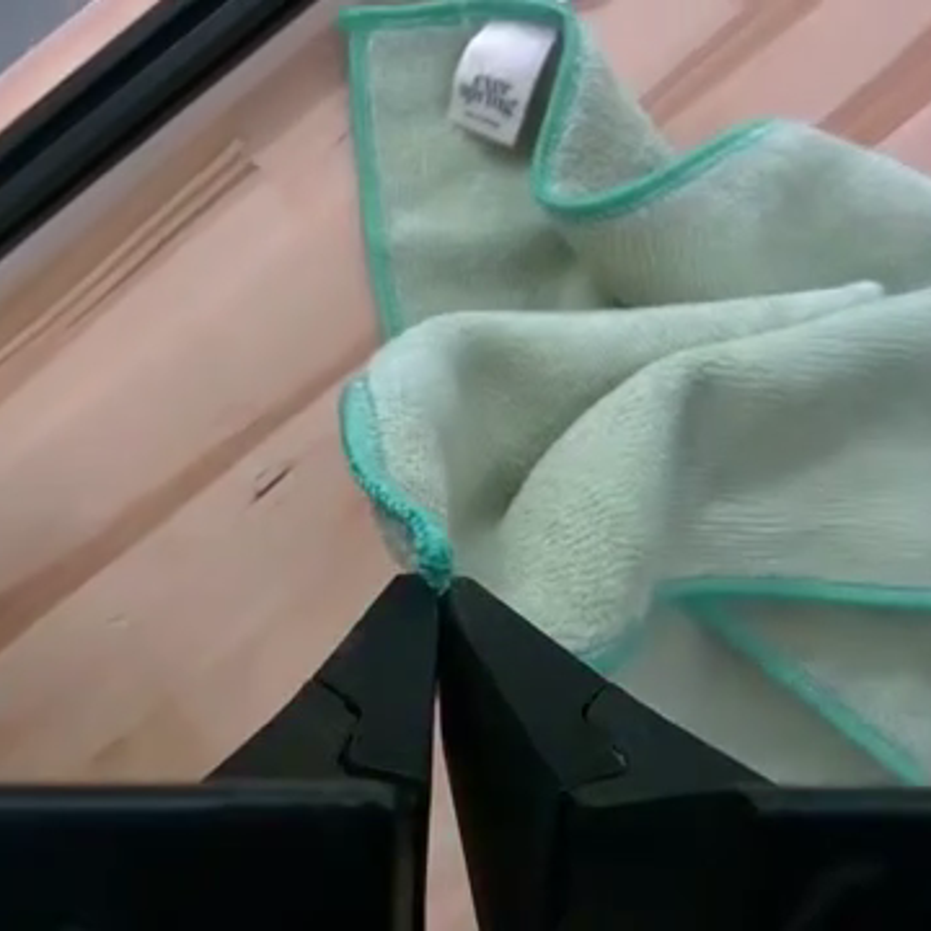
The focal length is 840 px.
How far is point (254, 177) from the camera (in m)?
0.252
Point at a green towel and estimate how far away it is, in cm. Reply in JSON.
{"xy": [712, 285], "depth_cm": 21.9}
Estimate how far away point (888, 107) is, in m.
0.246
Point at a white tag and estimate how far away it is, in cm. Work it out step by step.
Position in the image: (505, 55)
Edges: (462, 61), (532, 88)
Apparent size = √((532 - 462)² + (88 - 61)²) = 75 px
Real size ≈ 2.2 cm
Depth = focal length × real size / apparent size = 840 × 2.2 / 75 = 24.6 cm
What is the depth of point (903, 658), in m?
0.229
